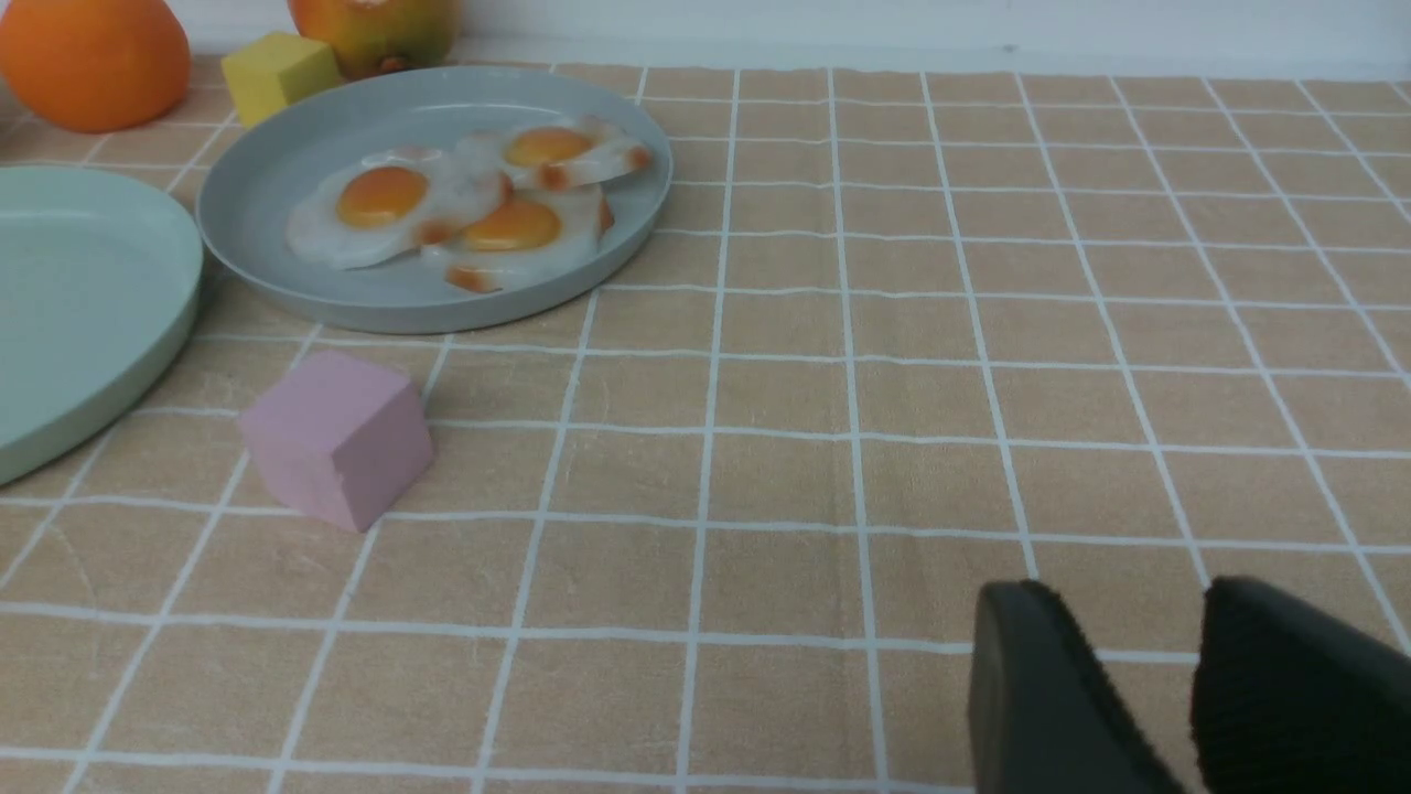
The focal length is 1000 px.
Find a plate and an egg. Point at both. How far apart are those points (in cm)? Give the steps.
Plate: pixel (409, 108), depth ≈ 47.2 cm
Egg: pixel (394, 202), depth ≈ 39.8 cm
Gap in the image plane ≈ 6.2 cm
Depth gap = 47.2 - 39.8 = 7.4 cm
Total distance = √(gap in the image plane² + depth gap²) = √(6.2² + 7.4²) = 9.7 cm
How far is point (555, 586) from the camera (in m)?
0.279
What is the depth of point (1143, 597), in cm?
27.7
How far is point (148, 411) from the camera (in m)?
0.331
